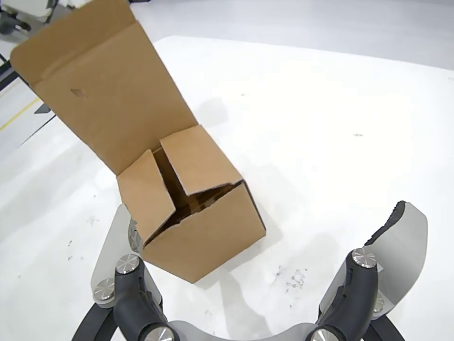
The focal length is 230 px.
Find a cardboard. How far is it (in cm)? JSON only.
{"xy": [94, 66], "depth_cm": 14.7}
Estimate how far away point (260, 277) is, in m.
0.188
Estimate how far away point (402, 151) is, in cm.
21.8
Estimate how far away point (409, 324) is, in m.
0.144
